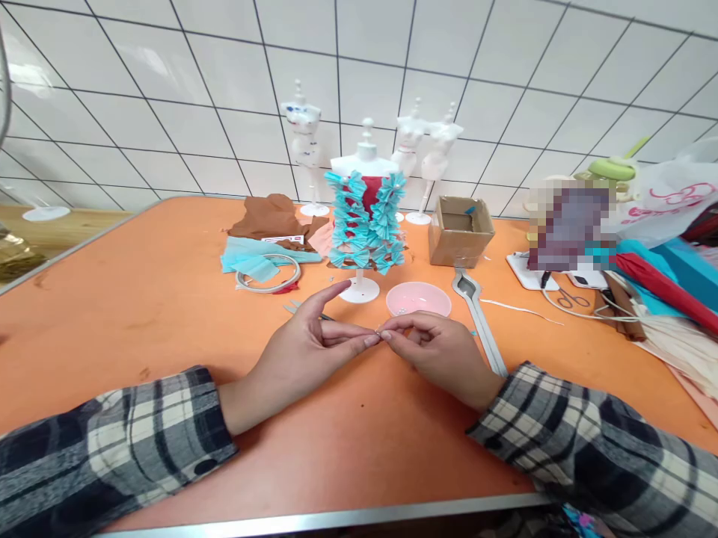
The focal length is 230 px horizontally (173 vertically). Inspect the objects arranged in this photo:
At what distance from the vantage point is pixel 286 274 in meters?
0.393

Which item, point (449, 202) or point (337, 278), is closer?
point (337, 278)

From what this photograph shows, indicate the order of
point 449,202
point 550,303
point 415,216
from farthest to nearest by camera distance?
point 415,216
point 449,202
point 550,303

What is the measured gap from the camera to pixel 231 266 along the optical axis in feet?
1.270

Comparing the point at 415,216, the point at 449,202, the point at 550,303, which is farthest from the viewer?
the point at 415,216

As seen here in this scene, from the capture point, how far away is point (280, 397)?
0.188 meters

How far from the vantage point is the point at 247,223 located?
467mm

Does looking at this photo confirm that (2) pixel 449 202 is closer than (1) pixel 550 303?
No

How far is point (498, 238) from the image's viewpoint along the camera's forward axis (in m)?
0.475

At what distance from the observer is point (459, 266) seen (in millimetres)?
404

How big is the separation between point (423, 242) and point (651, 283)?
14.94 inches

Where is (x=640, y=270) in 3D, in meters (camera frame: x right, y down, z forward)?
(0.458, 0.002, 0.308)

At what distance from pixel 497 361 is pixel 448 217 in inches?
13.69

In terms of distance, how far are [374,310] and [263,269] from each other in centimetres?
18.8

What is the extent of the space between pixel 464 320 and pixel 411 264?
0.158 meters

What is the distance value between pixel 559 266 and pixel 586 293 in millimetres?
94

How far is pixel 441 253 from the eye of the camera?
376mm

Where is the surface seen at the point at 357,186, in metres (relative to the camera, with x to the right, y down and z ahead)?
(0.000, -0.085, 0.185)

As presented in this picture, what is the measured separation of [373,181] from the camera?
7.44 inches

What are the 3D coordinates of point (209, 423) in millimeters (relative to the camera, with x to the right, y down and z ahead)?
(-102, 143, 180)

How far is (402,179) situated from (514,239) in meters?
0.410

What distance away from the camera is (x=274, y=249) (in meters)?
0.401
